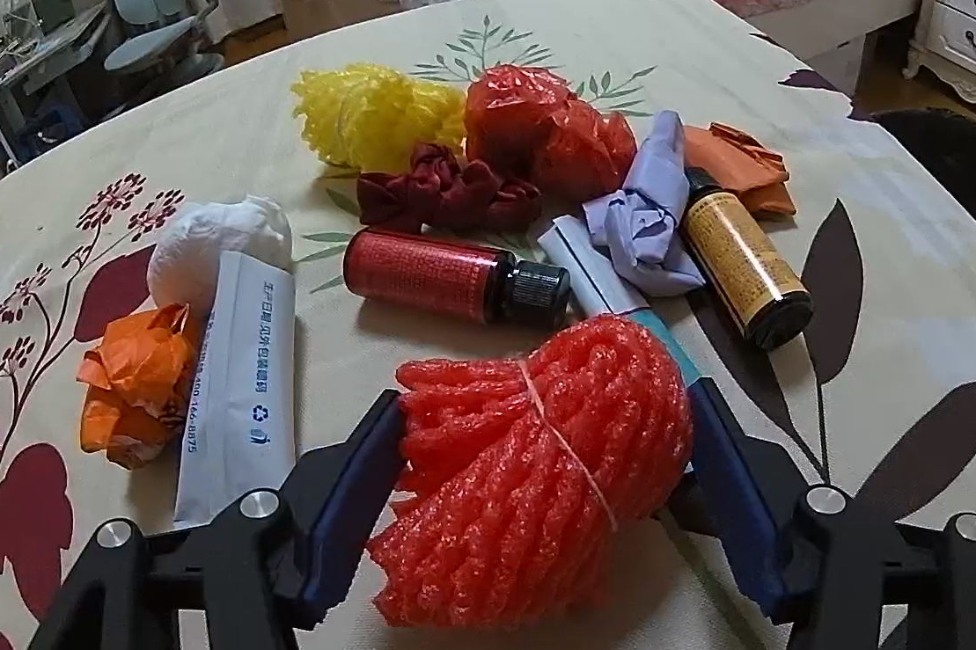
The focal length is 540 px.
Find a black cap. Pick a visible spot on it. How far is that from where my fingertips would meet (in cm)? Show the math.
Where the fingertips would meet: at (540, 402), depth: about 13.1 cm
Black cap: at (536, 291), depth: about 15.7 cm
Forward = object depth - fingertip depth = 15.7 - 13.1 = 2.6 cm
Right of the fingertips: about -0.1 cm
Down from the fingertips: about -2.6 cm
Distance = sqrt(forward^2 + right^2 + down^2) = sqrt(2.6^2 + (-0.1)^2 + (-2.6)^2) = 3.7 cm
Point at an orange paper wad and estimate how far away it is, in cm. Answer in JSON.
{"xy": [140, 370], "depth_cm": 12.2}
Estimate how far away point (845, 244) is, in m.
0.186
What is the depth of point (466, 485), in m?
0.093
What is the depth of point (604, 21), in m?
0.348
